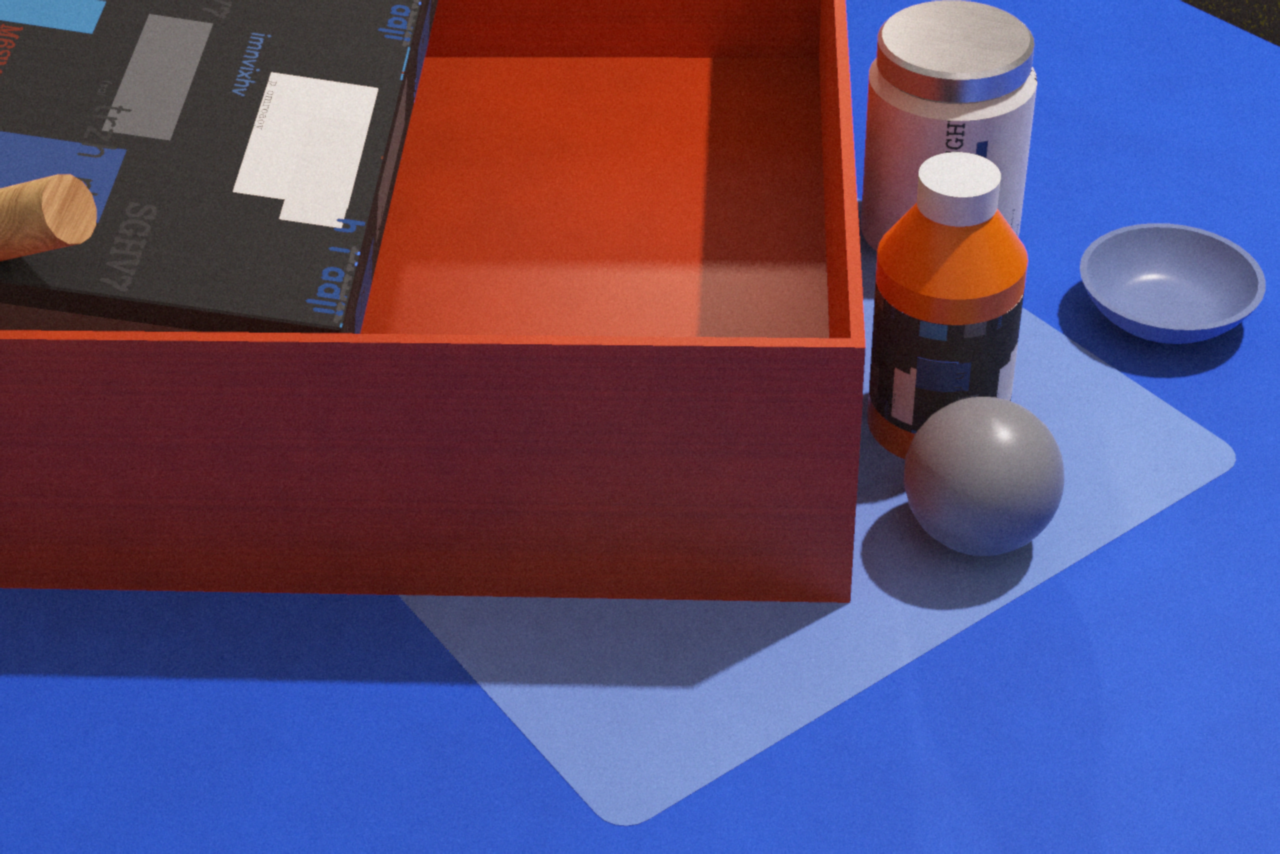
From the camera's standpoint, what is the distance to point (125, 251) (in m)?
0.72

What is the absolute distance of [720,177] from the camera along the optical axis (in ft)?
3.08

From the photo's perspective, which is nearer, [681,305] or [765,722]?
[765,722]

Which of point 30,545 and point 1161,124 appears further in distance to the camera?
point 1161,124

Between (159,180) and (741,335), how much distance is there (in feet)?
0.83

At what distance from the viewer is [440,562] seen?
0.72 meters

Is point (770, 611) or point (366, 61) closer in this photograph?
point (770, 611)

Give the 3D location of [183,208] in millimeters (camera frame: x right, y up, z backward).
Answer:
(-174, 83, -744)

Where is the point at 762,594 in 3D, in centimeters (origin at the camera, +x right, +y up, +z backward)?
(4.5, -6.2, -72.4)

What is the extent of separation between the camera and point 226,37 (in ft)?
2.69

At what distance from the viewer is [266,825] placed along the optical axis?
2.144 feet

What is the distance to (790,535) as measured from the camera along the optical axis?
27.70 inches

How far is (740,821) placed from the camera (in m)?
0.65

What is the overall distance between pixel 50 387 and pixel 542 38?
1.393 ft

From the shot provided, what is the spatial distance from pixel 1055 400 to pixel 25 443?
40.7 cm

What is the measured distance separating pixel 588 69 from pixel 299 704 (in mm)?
444

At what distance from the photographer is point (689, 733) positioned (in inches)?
26.71
